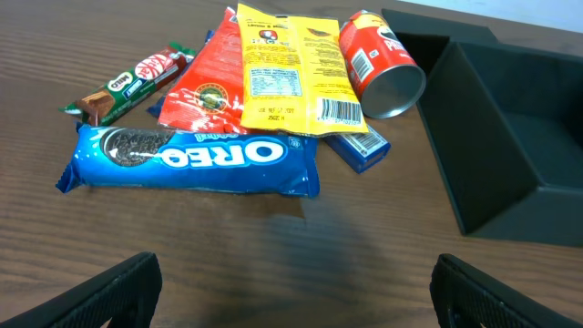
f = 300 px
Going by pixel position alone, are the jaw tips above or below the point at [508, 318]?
above

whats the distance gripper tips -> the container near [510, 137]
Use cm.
roughly 20.2 centimeters

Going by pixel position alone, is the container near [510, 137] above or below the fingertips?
above

